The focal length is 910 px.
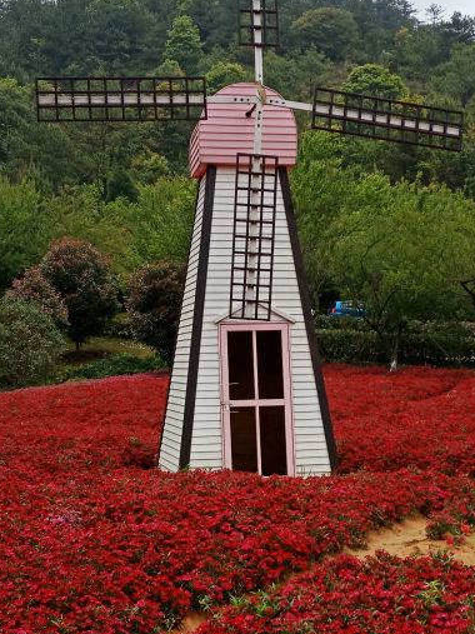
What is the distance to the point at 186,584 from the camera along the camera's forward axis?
28.7ft

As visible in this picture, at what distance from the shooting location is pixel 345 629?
7479 mm

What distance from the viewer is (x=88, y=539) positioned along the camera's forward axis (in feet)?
31.1

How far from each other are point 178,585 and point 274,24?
37.0ft

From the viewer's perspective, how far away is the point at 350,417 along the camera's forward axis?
64.4 ft

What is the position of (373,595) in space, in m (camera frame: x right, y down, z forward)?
(1.24, 2.55, 8.14)

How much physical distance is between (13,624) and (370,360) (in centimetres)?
2948

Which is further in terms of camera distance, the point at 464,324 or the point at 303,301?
the point at 464,324

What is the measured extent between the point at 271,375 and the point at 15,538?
5605 millimetres

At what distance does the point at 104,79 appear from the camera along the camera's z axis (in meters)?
15.4

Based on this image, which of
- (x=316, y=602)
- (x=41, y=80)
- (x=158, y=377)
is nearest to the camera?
(x=316, y=602)

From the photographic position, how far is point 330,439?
14.4m

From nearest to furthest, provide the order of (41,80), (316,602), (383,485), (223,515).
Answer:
(316,602) → (223,515) → (383,485) → (41,80)

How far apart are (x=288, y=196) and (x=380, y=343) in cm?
2188

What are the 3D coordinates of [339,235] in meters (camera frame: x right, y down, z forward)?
(3.97, -3.12, 35.47)

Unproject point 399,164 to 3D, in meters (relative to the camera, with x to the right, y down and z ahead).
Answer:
(10.92, -10.20, 61.74)

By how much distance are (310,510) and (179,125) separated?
213 ft

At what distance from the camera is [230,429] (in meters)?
14.1

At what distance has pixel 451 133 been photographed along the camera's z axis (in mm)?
16970

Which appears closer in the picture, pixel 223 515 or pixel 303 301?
pixel 223 515

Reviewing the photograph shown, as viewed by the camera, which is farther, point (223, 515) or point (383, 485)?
point (383, 485)

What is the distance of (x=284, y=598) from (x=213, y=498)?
2.91 meters

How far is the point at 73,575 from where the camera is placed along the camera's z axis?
8566 millimetres
